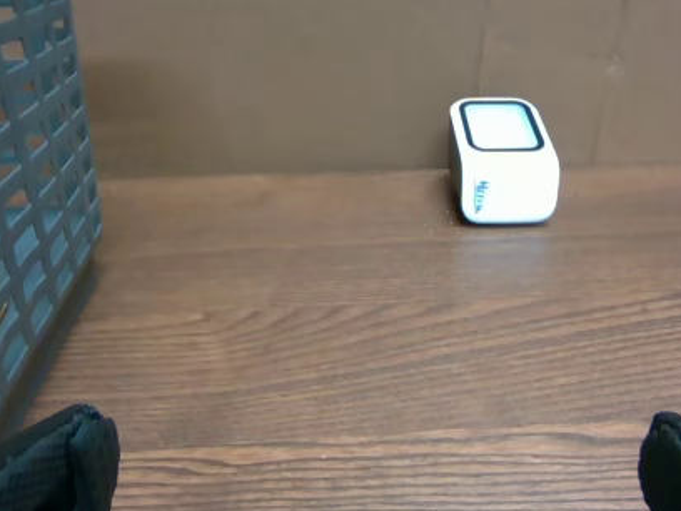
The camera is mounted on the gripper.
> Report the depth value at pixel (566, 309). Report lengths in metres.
0.392 metres.
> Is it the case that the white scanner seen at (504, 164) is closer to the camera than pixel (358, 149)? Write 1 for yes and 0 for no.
1
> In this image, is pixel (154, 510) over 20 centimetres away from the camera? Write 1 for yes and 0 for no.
1
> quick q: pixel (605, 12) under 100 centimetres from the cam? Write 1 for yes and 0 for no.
1
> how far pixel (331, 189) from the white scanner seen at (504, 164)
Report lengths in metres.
Roughly 0.189 metres in a straight line.
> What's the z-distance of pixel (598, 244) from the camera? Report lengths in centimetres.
Depth: 47.0 centimetres.
